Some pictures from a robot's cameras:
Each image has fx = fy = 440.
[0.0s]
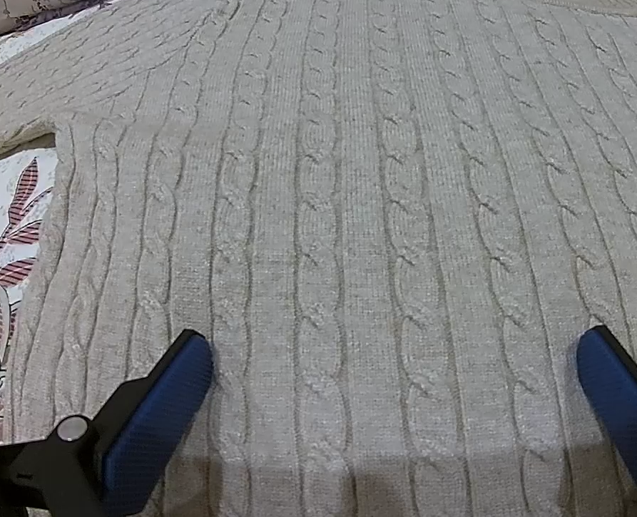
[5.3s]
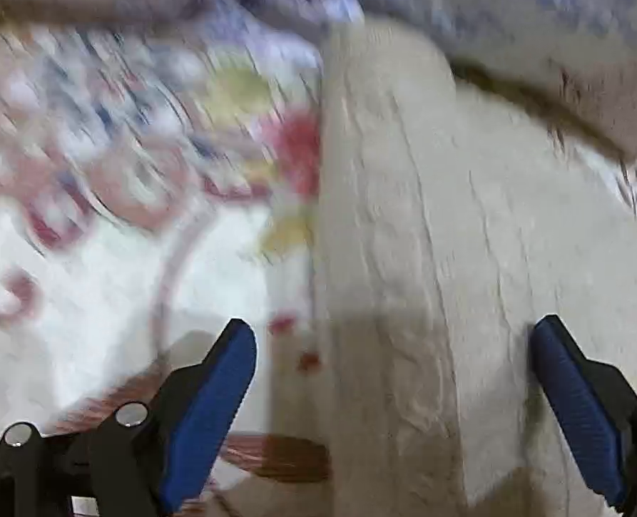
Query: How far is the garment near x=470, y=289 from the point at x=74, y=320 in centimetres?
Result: 11.4
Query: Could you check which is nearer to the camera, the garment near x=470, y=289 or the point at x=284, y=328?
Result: garment near x=470, y=289
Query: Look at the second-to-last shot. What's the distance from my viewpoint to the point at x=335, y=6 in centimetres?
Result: 18.1
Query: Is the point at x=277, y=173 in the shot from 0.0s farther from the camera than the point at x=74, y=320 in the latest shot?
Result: yes
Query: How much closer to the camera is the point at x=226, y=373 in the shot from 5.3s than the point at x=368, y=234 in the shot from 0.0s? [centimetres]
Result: 2.3
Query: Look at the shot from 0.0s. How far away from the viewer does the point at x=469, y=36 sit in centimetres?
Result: 16.8
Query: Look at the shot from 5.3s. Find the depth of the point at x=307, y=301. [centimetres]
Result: 15.1
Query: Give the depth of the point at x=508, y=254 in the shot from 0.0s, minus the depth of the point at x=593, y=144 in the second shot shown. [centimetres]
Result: -18.1
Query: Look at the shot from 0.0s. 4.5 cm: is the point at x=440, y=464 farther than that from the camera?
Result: yes
